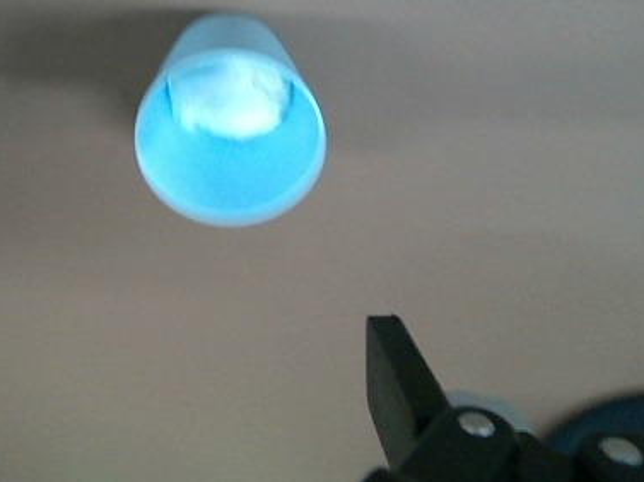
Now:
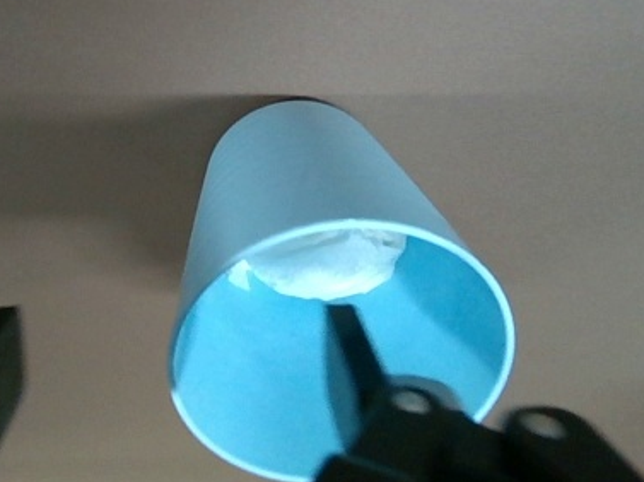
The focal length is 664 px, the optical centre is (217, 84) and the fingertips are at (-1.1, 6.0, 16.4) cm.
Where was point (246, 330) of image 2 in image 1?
[190, 150]
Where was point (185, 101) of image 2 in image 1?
[165, 9]
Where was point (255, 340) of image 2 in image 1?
[194, 157]
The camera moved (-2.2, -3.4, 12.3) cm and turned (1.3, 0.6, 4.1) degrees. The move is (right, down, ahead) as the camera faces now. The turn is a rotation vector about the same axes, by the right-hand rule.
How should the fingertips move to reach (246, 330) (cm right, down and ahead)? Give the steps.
In image 1: (190, 150)
Lens distortion: small
Corrected for the turn = (190, 150) rotated by (-1.3, -0.6, -4.1) degrees = (188, 167)
Parallax in y = 167 - 330 = -163 px
Pixels from centre = 167 - 84 = 83 px
Depth = (focal length * move down - pixels from centre * move ahead) / parallax = (664 * (-3.4) - 83 * 12.3) / (-163) = (-2257.6 - 1020.9) / (-163) = -3278.5 / (-163) = 20.1 cm
Right of the camera = (x - centre x) * depth / focal length = (246 - 217) * 20.1 / 664 = 0.9 cm
Down from the camera = (y - centre y) * depth / focal length = (330 - 84) * 20.1 / 664 = 7.4 cm
Offset = (right, down, depth) - fingertips = (0.9, 7.4, 20.1) - (-1.1, 6.0, 16.4) = (2.0, 1.4, 3.7) cm
If I closed now, would that point be between the fingertips? no
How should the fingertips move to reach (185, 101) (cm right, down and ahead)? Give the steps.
In image 1: (165, 9)
Lens distortion: small
Corrected for the turn = (165, 9) rotated by (-1.3, -0.6, -4.1) degrees = (153, 28)
Parallax in y = 28 - 101 = -73 px
Pixels from centre = 28 - 84 = -56 px
Depth = (focal length * move down - pixels from centre * move ahead) / parallax = (664 * (-3.4) - (-56) * 12.3) / (-73) = (-2257.6 - (-688.8)) / (-73) = -1568.8 / (-73) = 21.5 cm
Right of the camera = (x - centre x) * depth / focal length = (185 - 217) * 21.5 / 664 = -1.0 cm
Down from the camera = (y - centre y) * depth / focal length = (101 - 84) * 21.5 / 664 = 0.6 cm
Offset = (right, down, depth) - fingertips = (-1.0, 0.6, 21.5) - (-1.1, 6.0, 16.4) = (0.1, -5.4, 5.1) cm
If I closed now, would that point be between the fingertips? no
